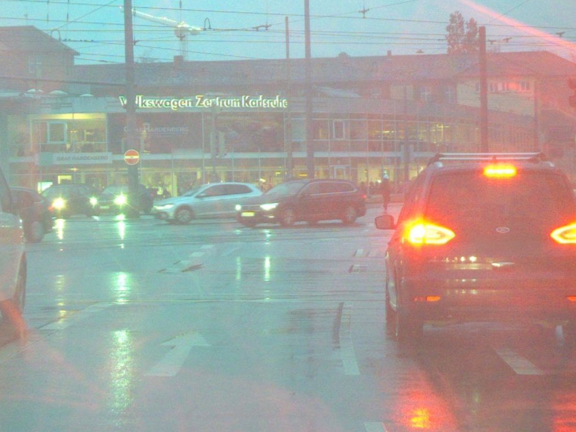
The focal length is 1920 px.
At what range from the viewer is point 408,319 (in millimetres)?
17557

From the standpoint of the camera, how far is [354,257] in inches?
694

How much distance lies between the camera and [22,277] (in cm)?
2048

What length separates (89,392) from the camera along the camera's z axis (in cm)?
1761

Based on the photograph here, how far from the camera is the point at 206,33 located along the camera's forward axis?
76.5 metres

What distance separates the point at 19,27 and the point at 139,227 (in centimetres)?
4803

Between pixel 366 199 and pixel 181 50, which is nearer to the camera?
pixel 366 199

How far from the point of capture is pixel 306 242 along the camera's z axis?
17.6 metres

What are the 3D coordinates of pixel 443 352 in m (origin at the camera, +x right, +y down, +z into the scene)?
(1.41, 1.23, 17.49)

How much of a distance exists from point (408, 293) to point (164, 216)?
59.4 m

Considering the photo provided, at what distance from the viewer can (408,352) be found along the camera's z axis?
57.9 ft

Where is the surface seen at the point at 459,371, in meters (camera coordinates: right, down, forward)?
(1.55, 1.40, 17.53)

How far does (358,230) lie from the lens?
693 inches

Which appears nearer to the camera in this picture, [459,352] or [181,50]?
[459,352]

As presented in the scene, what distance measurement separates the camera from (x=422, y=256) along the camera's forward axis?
17.5 metres

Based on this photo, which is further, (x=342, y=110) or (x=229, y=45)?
(x=229, y=45)

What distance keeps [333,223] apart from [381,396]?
1.62m

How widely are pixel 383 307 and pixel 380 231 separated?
686mm

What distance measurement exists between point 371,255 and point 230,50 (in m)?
59.6

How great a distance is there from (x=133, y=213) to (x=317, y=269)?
59.4 metres

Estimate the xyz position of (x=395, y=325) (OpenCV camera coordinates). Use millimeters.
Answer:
(980, 994, 17530)
